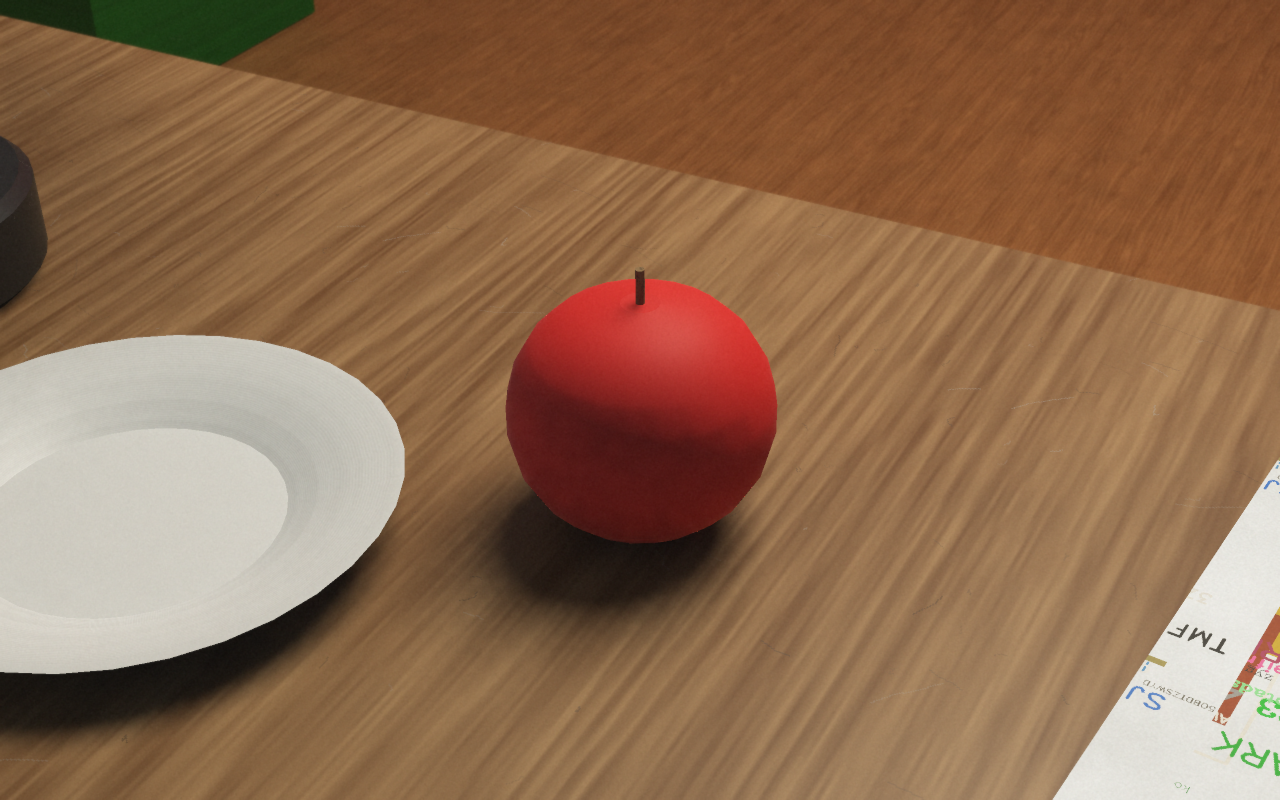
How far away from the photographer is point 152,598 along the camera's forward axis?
479mm

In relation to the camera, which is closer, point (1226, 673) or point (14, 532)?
point (1226, 673)

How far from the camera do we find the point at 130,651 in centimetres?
44.6

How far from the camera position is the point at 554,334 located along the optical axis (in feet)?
1.565

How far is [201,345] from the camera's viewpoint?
563 mm

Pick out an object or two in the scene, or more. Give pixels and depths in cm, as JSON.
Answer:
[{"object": "plate", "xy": [178, 495], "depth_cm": 51.7}]

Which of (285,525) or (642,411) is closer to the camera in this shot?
(642,411)

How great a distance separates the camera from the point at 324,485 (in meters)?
0.511

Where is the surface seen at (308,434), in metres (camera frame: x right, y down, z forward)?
(-0.098, 0.010, 0.531)

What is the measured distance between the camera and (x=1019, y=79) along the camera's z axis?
2.642 m

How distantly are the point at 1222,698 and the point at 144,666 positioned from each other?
0.270 m

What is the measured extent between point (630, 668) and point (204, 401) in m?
0.172

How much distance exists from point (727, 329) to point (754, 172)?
1.947 meters

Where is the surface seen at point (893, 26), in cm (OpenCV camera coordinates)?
(39.6, -58.3, 281.3)

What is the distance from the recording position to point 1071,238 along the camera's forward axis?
88.24 inches

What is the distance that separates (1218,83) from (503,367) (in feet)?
7.456

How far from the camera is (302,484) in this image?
51.7cm
